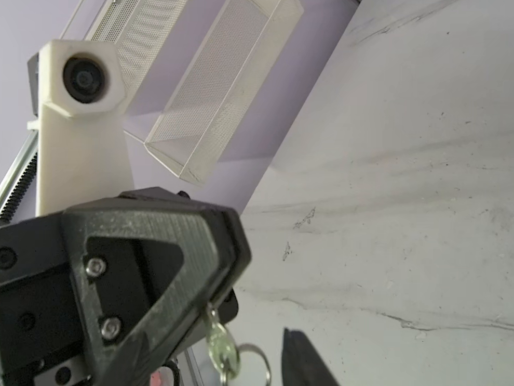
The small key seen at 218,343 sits 1 centimeter from the gripper's fingertips.
